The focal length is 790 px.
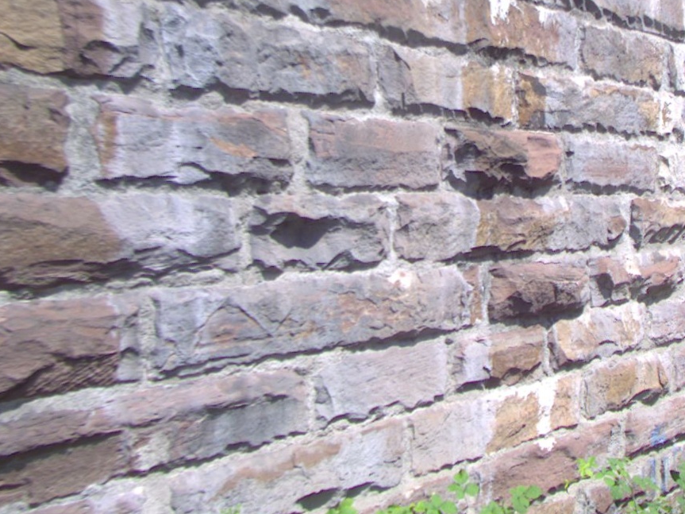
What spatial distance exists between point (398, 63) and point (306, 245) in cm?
57

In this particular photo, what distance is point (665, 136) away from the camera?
3097mm

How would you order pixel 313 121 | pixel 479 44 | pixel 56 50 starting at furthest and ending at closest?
pixel 479 44 → pixel 313 121 → pixel 56 50

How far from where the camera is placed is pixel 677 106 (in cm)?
315

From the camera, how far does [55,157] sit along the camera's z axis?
1.64 meters

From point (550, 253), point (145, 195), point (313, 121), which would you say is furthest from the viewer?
point (550, 253)

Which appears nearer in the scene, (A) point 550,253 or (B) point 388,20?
(B) point 388,20

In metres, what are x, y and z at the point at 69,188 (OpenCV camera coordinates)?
(-0.54, -0.13, 1.65)

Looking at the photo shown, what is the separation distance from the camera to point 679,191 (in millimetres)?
3168

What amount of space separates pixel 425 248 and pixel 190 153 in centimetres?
81

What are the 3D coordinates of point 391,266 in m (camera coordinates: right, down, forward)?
(0.14, 0.03, 2.23)

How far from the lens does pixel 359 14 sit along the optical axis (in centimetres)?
203

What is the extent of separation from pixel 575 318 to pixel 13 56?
196 cm

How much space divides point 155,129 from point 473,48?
3.63ft

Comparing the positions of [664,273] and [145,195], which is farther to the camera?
[664,273]

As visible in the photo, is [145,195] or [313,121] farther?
[313,121]

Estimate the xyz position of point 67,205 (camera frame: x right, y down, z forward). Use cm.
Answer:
(-55, -10, 167)

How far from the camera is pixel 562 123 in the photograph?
2.68 meters

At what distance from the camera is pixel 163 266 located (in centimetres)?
172

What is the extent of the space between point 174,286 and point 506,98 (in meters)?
1.27

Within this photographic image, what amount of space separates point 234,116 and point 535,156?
3.88 ft

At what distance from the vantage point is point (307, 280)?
6.42 feet

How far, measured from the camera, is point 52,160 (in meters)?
1.63
